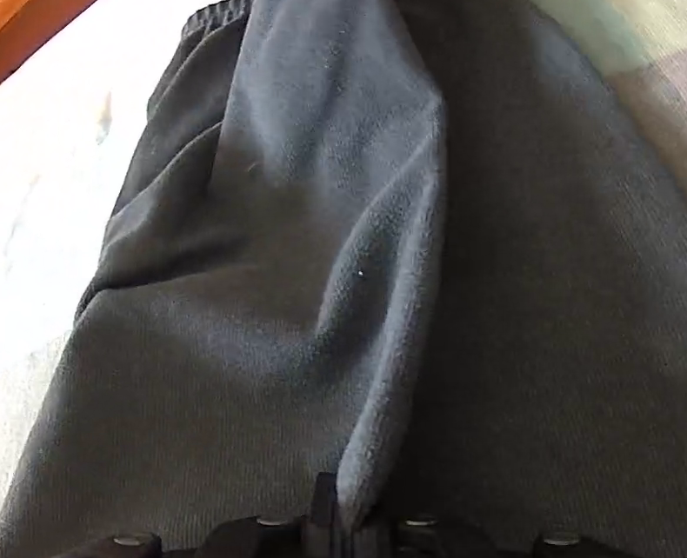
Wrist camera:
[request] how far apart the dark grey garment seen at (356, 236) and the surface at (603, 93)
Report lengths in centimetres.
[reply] 9 centimeters
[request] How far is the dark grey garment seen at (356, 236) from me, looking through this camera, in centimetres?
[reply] 17 centimeters
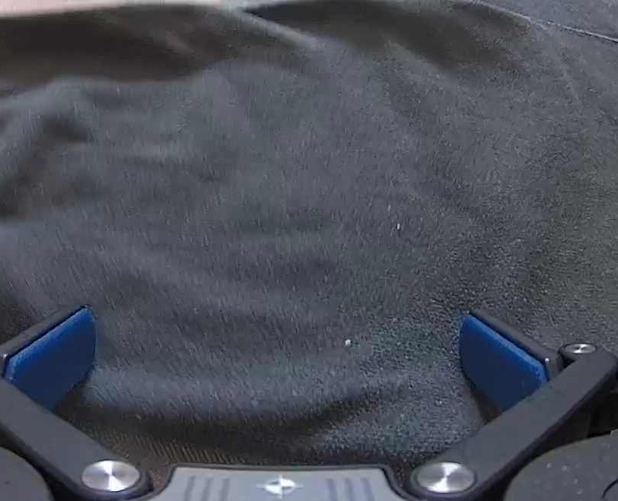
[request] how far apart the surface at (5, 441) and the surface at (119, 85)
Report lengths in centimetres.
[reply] 18 centimeters
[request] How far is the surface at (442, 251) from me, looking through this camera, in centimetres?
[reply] 18 centimeters
